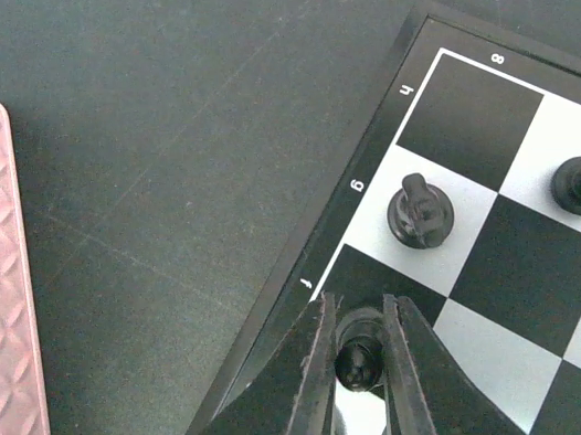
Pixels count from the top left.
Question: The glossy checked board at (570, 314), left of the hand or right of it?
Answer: The answer is right.

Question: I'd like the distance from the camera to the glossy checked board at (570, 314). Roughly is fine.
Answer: The camera is 11cm from the glossy checked board at (570, 314).

